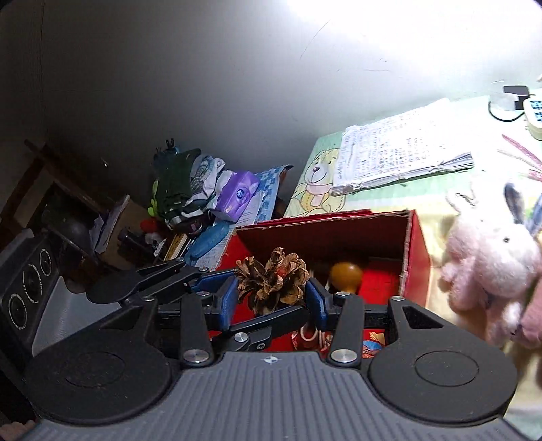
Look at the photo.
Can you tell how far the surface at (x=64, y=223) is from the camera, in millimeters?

2733 millimeters

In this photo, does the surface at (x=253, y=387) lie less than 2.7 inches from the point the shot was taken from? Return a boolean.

True

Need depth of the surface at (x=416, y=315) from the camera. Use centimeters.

7.5 centimeters

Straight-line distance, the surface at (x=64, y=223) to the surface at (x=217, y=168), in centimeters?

338.7 centimeters

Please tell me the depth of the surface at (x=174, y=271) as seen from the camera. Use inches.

7.1 inches

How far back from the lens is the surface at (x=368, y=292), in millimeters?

305 millimeters

